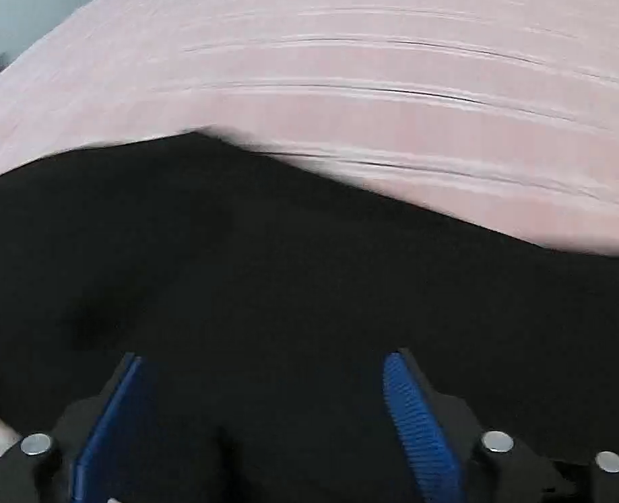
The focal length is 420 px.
* **the spot at pixel (296, 450) camera range:** 153 mm
* **more distant of the spot at pixel (114, 327) / the spot at pixel (277, 481):** the spot at pixel (114, 327)
* **the pants at (300, 287) depth (from camera):** 203 mm
* **the spot at pixel (50, 380) depth (from camera):** 187 mm
* **closer to camera (the spot at pixel (65, 150) vs the spot at pixel (560, 200)):** the spot at pixel (560, 200)
* **depth reading for the spot at pixel (276, 329):** 191 mm
